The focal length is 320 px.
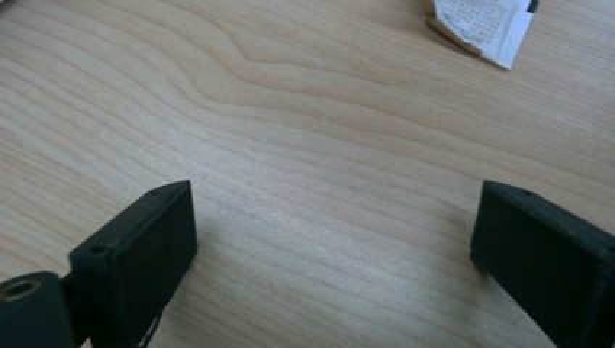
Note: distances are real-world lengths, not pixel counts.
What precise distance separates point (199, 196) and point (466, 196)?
9.1cm

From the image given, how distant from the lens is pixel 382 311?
0.305 feet

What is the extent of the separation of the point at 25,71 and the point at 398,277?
16.7 centimetres

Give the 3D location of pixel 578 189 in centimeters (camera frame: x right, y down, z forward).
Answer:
(9.4, 0.5, 10.9)

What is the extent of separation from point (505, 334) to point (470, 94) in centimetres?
8.5

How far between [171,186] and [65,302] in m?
0.035

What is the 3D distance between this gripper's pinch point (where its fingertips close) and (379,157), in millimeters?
21

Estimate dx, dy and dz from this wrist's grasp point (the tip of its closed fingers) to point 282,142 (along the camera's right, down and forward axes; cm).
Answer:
(-1.8, -1.8, 0.4)

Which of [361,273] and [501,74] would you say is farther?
[501,74]

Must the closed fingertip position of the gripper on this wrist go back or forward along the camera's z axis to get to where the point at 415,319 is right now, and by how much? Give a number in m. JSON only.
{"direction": "back", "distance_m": 0.020}

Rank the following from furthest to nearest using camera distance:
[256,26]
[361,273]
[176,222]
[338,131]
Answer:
[256,26] → [338,131] → [361,273] → [176,222]

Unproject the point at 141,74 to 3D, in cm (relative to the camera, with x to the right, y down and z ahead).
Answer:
(-6.8, -4.1, 13.0)

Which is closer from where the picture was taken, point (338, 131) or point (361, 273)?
point (361, 273)

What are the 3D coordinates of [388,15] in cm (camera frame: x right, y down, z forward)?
(3.7, -7.2, 14.4)

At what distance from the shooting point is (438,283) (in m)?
0.096

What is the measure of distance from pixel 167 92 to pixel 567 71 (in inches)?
6.47

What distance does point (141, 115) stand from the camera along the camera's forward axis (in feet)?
0.398

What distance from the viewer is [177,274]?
7.7 cm

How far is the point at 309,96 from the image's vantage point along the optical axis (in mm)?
125

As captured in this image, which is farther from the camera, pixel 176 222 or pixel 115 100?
pixel 115 100

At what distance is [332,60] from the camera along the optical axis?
0.132m

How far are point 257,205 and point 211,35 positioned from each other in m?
0.082

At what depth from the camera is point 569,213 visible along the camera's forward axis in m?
0.067

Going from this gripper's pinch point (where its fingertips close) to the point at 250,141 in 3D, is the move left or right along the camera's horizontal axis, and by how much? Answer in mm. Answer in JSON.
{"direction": "left", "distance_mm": 30}

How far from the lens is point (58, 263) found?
0.099m

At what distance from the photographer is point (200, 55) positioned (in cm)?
13.4

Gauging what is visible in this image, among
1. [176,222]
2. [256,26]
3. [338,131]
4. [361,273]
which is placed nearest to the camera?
[176,222]
